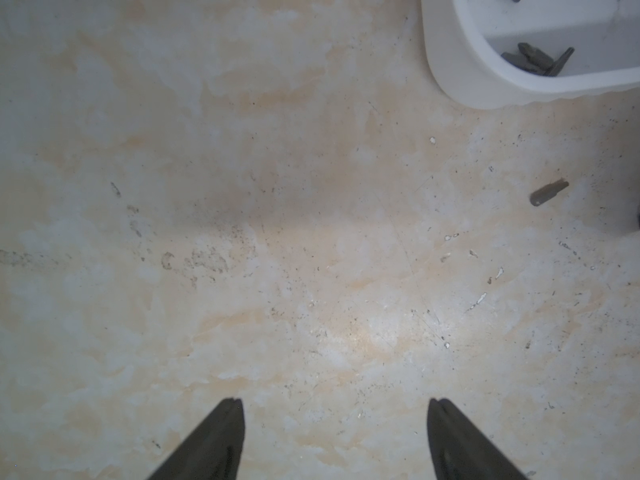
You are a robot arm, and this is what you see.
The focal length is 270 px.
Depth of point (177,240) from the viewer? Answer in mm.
192 millimeters.
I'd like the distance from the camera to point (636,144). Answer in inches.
Roughly 7.1 inches.
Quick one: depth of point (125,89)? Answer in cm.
About 17.6 centimeters.
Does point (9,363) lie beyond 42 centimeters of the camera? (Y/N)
N
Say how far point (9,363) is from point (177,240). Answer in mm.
It comes to 165 millimeters.
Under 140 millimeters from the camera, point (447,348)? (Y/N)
N
